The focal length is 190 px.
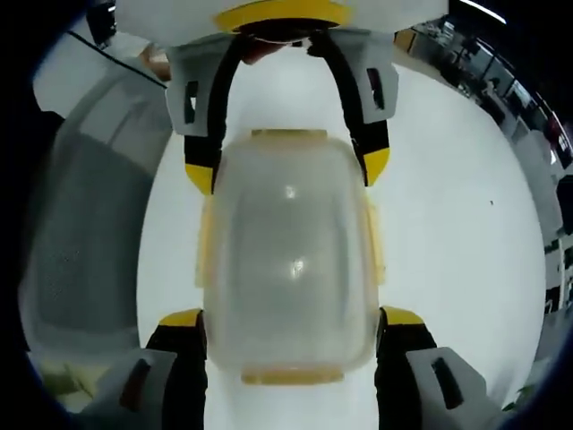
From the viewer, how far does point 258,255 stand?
13.3 centimetres

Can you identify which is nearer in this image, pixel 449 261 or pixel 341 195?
pixel 341 195

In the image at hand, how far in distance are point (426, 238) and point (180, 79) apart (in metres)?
0.273

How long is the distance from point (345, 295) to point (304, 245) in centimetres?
4.8

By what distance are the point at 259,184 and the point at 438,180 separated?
0.261m

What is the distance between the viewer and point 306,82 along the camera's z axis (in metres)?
0.285

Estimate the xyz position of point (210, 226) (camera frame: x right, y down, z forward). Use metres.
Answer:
(-0.059, 0.004, 0.135)

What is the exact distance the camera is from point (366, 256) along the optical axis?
0.133m

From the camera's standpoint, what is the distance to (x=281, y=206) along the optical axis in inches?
5.66

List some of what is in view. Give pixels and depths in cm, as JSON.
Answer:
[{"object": "container", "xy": [291, 260], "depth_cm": 13.3}]

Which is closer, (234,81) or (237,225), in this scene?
(237,225)

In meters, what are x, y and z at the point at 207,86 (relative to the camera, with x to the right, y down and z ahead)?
(-0.043, -0.071, 0.075)

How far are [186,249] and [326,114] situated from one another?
26.3cm

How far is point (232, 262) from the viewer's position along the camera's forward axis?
0.130 meters

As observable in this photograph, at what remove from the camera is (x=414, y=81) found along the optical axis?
0.341 meters

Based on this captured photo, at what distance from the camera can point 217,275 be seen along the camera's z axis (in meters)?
0.126

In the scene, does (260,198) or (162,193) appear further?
(162,193)

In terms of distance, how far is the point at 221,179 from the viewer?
145 mm
